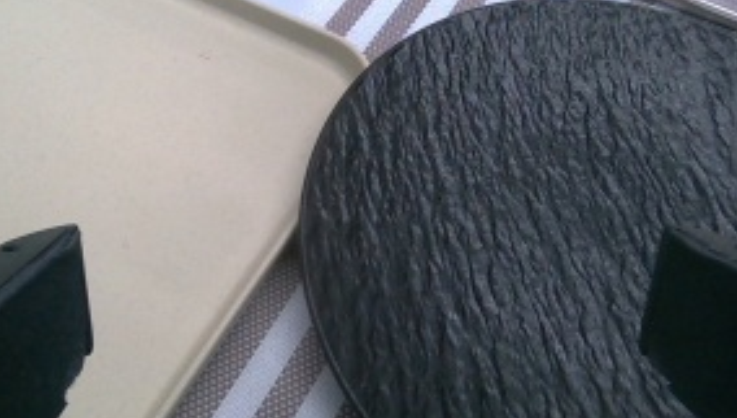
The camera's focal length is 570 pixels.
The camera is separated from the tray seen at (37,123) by 23 centimetres.
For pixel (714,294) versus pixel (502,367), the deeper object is pixel (502,367).
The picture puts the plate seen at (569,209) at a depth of 21 centimetres.
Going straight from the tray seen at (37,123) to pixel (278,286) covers 13 centimetres.
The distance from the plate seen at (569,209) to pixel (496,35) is 8 centimetres.
